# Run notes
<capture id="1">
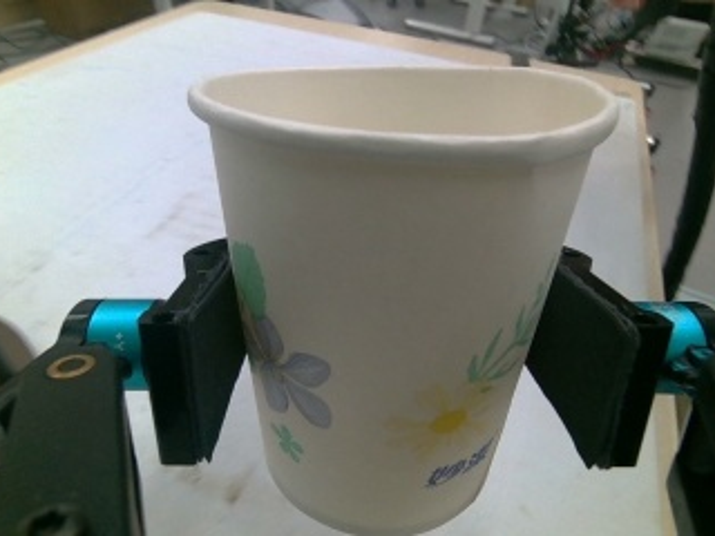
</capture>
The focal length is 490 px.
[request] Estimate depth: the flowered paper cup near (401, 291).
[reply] 6 centimeters
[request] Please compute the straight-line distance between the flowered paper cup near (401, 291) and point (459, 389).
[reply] 2 centimeters
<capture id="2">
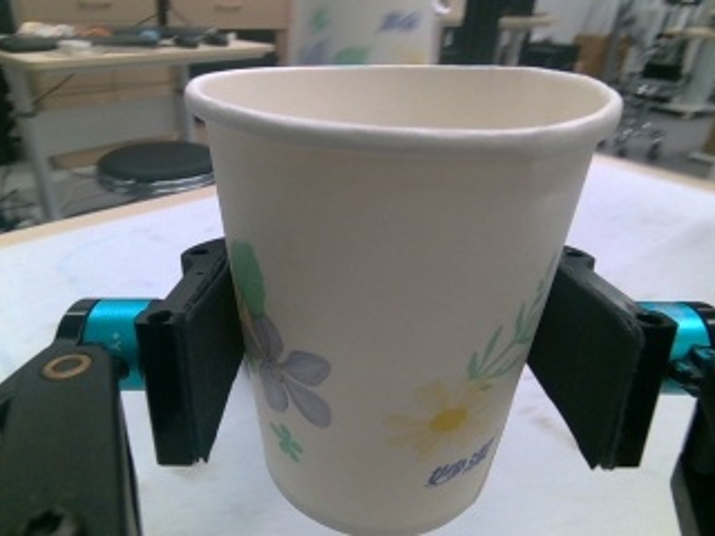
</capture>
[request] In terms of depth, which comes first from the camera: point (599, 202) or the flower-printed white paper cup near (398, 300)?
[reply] the flower-printed white paper cup near (398, 300)
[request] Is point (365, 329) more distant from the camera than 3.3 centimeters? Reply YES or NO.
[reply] YES
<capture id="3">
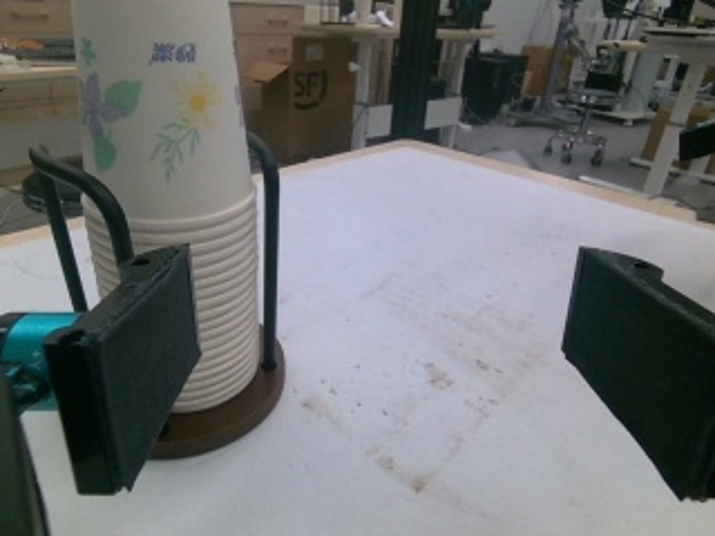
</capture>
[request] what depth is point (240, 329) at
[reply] 23 centimeters
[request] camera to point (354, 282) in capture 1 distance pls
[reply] 6 centimeters
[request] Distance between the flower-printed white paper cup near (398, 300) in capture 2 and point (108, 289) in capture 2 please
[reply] 30 centimeters
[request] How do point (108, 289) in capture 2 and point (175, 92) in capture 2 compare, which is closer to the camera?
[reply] point (108, 289) in capture 2
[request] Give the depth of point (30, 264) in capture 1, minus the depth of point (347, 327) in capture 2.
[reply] 18 centimeters
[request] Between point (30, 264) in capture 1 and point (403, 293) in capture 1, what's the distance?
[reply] 25 centimeters
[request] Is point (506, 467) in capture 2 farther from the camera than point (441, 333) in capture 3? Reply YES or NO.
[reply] NO
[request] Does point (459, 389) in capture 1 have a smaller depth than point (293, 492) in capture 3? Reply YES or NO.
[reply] YES
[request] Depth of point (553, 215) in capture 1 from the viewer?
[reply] 7 centimeters
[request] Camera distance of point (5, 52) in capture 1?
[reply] 205 centimeters
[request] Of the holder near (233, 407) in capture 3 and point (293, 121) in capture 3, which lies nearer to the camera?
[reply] the holder near (233, 407) in capture 3
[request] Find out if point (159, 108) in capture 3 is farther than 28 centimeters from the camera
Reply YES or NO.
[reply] NO
